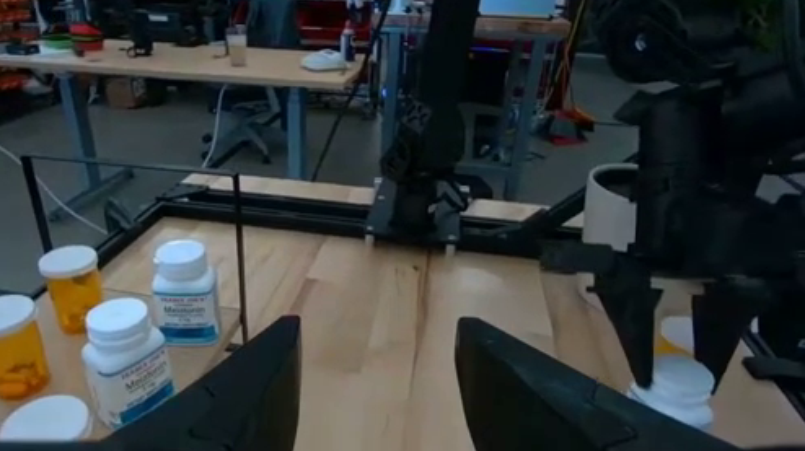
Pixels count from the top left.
Query: Which way would a fan aimed from the white cap @ (51, 419) at the white-capped bottle @ (184, 274) push the air, right or left as seen by the camera?
Result: right
Query: Would cropping away the right half of the photo leave the white bottle @ (124, 352) in it?
Result: yes
Query: Treated as a south-up map, would the white-capped bottle @ (184, 274) lie to the south of the white cap @ (51, 419)?
Result: yes
Query: In a horizontally flipped copy of this photo, which side of the white cap @ (51, 419) would the white-capped bottle @ (184, 274) be on: left or right?
Result: left
Query: Trimming the image from the top edge downward, which of the white-capped bottle @ (184, 274) or the white cap @ (51, 419) stays visible longer?
Result: the white cap
